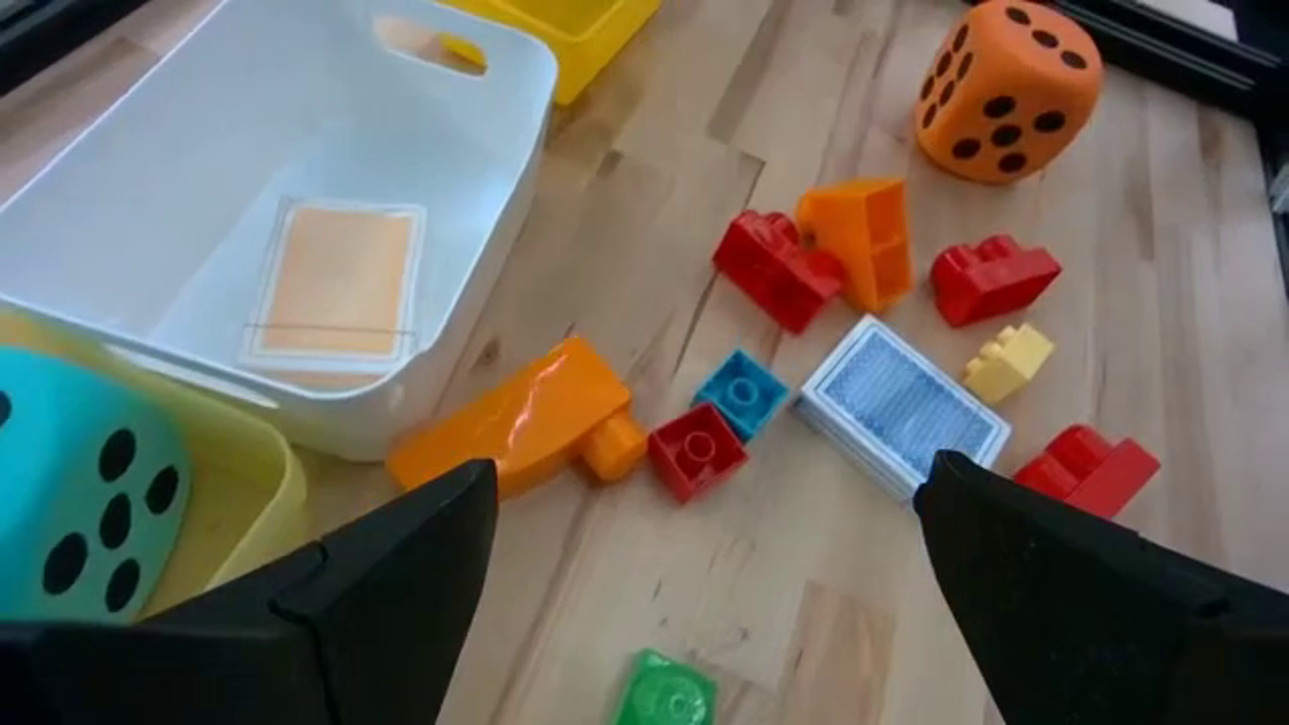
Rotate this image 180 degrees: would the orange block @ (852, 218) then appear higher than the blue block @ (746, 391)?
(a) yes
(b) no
b
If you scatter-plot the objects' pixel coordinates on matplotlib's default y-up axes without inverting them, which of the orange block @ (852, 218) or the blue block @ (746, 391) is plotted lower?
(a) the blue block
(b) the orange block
b
